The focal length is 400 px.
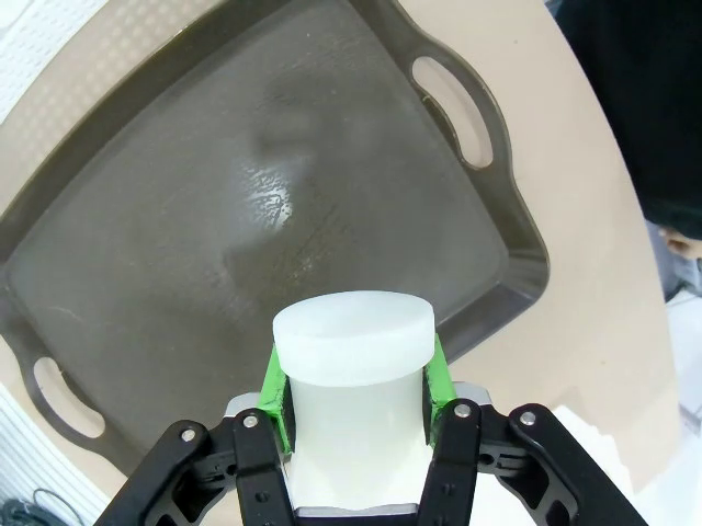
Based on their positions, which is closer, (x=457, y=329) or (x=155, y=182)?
(x=155, y=182)

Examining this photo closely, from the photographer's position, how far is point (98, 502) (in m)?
0.319

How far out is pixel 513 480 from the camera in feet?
0.305

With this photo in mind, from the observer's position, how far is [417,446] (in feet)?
0.398

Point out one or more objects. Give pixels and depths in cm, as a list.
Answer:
- dark brown rectangular tray [221,219]: 25.3 cm
- translucent whitish conical plastic flask [351,334]: 11.3 cm

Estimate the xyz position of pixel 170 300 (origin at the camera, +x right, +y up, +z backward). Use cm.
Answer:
(-13.0, -2.0, -26.5)

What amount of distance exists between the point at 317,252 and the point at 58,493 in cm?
41.4

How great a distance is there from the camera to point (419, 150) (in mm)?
254

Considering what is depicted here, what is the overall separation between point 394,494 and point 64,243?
282 mm

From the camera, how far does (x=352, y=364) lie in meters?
0.111

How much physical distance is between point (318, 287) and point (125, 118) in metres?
0.179

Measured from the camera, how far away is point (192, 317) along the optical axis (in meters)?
0.270

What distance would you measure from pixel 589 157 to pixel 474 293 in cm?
14.7

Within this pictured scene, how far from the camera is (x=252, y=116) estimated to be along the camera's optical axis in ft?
0.777

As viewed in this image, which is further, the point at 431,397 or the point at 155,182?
the point at 155,182

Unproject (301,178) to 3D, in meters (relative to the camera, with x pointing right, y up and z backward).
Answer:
(-0.033, 0.062, -0.251)

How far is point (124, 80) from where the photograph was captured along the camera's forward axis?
0.212 metres

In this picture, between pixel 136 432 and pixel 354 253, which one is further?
pixel 136 432
